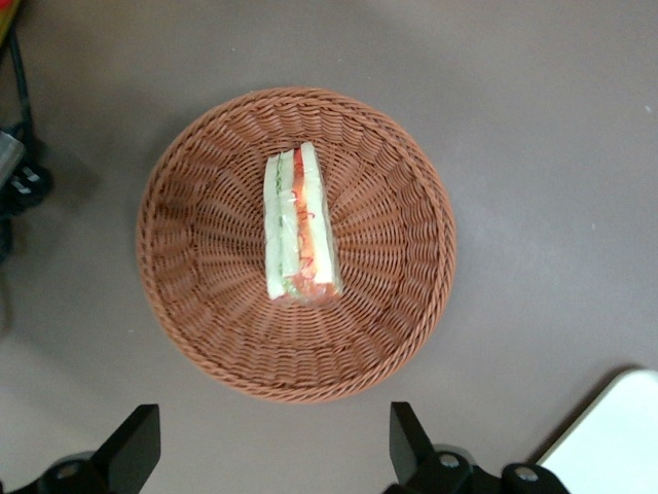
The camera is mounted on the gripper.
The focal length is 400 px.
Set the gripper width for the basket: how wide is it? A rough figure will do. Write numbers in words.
two hundred ninety-two millimetres
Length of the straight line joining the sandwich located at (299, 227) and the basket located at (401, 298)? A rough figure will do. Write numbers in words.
one hundred forty-nine millimetres
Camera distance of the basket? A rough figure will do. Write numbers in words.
four hundred six millimetres
